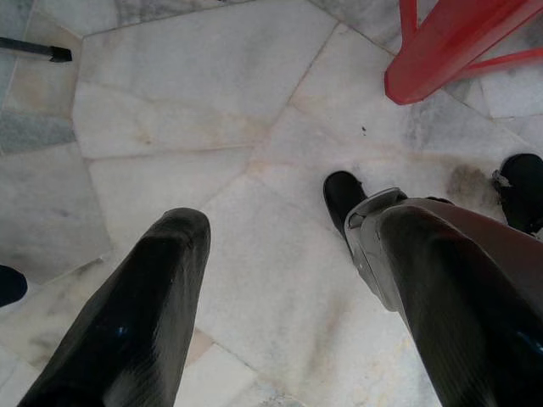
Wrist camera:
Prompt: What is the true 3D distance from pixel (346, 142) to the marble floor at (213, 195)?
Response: approximately 265 mm

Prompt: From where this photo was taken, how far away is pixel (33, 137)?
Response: approximately 681 mm

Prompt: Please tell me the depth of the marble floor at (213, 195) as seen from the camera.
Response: approximately 654 mm

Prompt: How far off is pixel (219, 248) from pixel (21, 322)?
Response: approximately 458 mm

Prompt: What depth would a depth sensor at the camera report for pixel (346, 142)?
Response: approximately 624 mm

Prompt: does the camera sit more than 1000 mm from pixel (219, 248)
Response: nope

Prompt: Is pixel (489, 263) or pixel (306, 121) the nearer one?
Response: pixel (489, 263)

